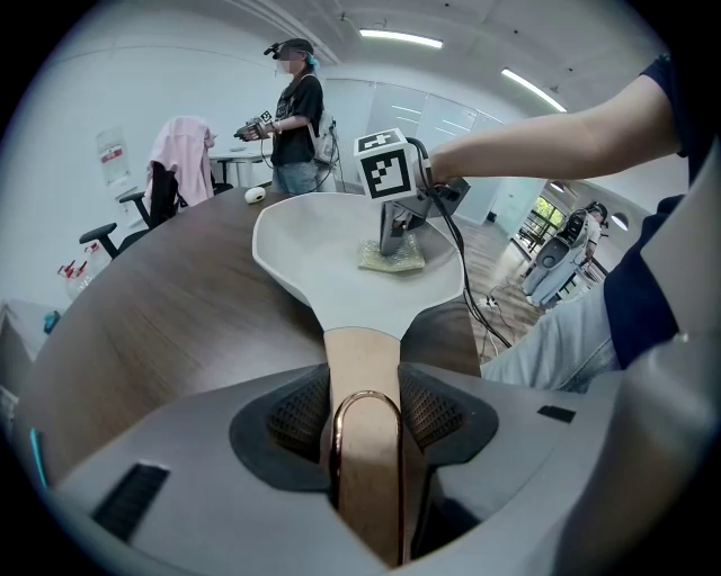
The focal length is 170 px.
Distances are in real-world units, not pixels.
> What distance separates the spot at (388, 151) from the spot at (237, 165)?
Around 312.3 cm
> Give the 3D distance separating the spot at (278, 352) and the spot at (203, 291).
Around 16.5 cm
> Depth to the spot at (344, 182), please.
Around 386.0 cm
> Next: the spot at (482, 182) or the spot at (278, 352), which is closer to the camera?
The spot at (278, 352)
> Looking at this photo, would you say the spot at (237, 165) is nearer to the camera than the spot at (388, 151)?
No
